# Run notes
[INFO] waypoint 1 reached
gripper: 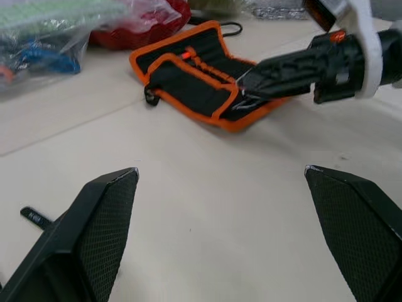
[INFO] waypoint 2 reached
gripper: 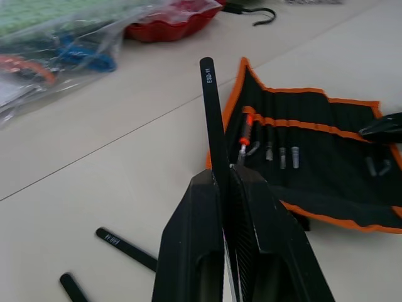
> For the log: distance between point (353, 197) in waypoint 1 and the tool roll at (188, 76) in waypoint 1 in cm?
31.4
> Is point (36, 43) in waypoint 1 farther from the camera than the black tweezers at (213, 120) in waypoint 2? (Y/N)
Y
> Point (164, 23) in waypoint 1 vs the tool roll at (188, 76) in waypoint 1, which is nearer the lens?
tool roll at (188, 76) in waypoint 1
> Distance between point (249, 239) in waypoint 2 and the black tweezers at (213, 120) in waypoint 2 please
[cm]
5.7
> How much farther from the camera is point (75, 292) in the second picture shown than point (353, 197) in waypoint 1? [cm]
10.6
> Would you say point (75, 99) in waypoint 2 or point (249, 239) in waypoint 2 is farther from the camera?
point (75, 99) in waypoint 2
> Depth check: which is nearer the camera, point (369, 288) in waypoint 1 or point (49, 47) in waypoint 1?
point (369, 288) in waypoint 1
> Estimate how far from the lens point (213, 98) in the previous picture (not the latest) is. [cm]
31.9
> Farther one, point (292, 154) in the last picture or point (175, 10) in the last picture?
point (175, 10) in the last picture
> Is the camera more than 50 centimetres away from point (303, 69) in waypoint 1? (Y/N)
N
